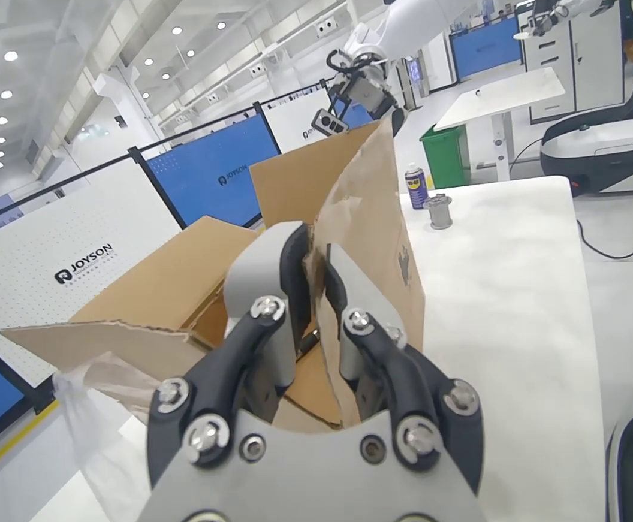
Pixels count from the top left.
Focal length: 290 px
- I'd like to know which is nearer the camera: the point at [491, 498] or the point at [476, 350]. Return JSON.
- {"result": "point at [491, 498]"}
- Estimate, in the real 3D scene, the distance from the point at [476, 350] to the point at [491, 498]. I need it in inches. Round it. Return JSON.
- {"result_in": 6}
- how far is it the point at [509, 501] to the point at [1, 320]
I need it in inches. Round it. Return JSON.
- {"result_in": 99}
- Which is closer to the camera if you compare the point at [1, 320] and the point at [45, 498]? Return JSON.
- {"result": "point at [45, 498]"}
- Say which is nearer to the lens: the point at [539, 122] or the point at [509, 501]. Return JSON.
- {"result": "point at [509, 501]"}
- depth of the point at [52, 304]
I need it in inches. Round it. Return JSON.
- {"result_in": 72}
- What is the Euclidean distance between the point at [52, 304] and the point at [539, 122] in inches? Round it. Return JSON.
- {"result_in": 165}
